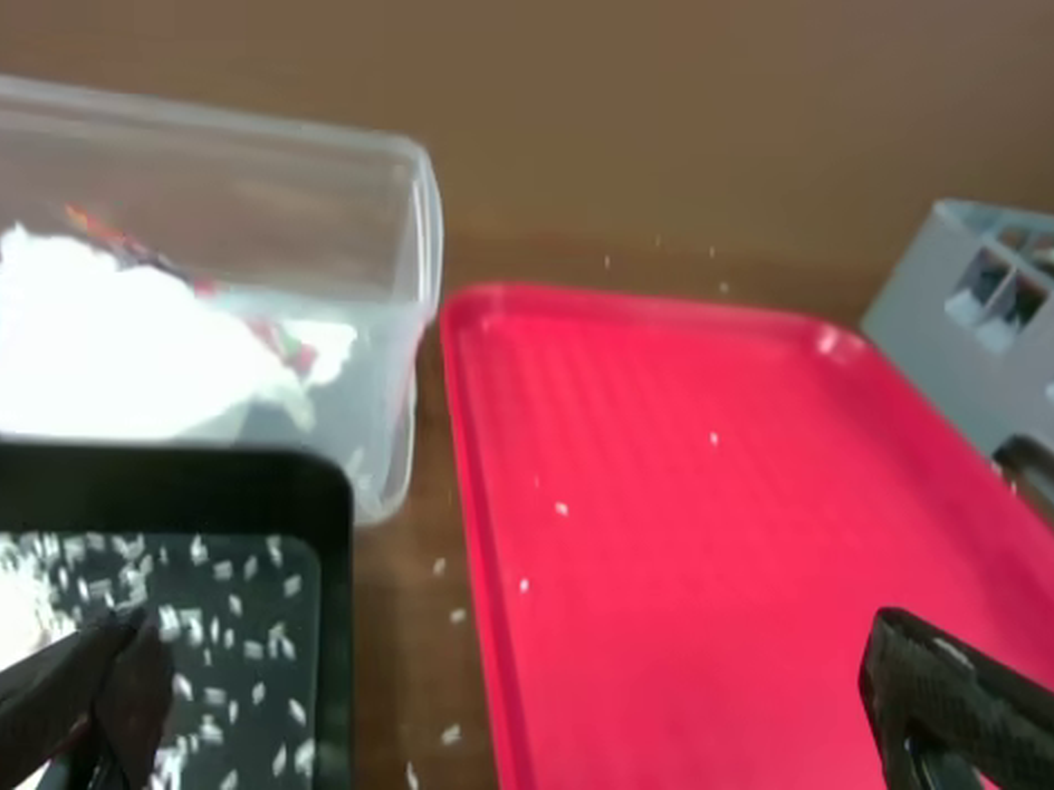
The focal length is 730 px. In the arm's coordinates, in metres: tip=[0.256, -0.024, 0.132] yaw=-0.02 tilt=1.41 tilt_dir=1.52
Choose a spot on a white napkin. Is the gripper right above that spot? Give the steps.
White napkin: pixel (115, 342)
Where the gripper would land: below the picture
Gap right in the picture ~ -0.155 m
Gap up in the picture ~ 0.209 m
Picture right, in the arm's axes = (cos(yaw), sin(yaw)) = (cos(-0.02), sin(-0.02)) = (1.000, -0.020)
Picture up, in the arm's axes = (-sin(yaw), cos(yaw)) = (0.020, 1.000)
Move = gap right * picture right + gap up * picture up = -0.155 * (1.000, -0.020) + 0.209 * (0.020, 1.000) = (-0.151, 0.212) m
Goal = tip + move = (0.256, -0.024) + (-0.151, 0.212) = (0.105, 0.188) m
Length of the move = sqrt((-0.151)**2 + 0.212**2) = 0.260 m
Lined up (within 0.02 m)? 0.260 >= 0.02, so no
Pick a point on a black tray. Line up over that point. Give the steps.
Black tray: pixel (284, 489)
Where the gripper would land: below the picture
Gap right in the picture ~ -0.065 m
Gap up in the picture ~ 0.141 m
Picture right, in the arm's axes = (cos(yaw), sin(yaw)) = (cos(-0.02), sin(-0.02)) = (1.000, -0.020)
Picture up, in the arm's axes = (-sin(yaw), cos(yaw)) = (0.020, 1.000)
Move = gap right * picture right + gap up * picture up = -0.065 * (1.000, -0.020) + 0.141 * (0.020, 1.000) = (-0.062, 0.142) m
Goal = tip + move = (0.256, -0.024) + (-0.062, 0.142) = (0.194, 0.118) m
Length of the move = sqrt((-0.062)**2 + 0.142**2) = 0.155 m
Lined up before moving (within 0.02 m)? 0.155 >= 0.02, so no
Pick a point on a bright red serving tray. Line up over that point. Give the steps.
Bright red serving tray: pixel (697, 543)
Where the gripper would land: below the picture
Gap right in the picture ~ 0.112 m
Gap up in the picture ~ 0.167 m
Picture right, in the arm's axes = (cos(yaw), sin(yaw)) = (cos(-0.02), sin(-0.02)) = (1.000, -0.020)
Picture up, in the arm's axes = (-sin(yaw), cos(yaw)) = (0.020, 1.000)
Move = gap right * picture right + gap up * picture up = 0.112 * (1.000, -0.020) + 0.167 * (0.020, 1.000) = (0.115, 0.165) m
Goal = tip + move = (0.256, -0.024) + (0.115, 0.165) = (0.371, 0.141) m
Length of the move = sqrt(0.115**2 + 0.165**2) = 0.201 m
Lined up before moving (within 0.02 m)? 0.201 >= 0.02, so no
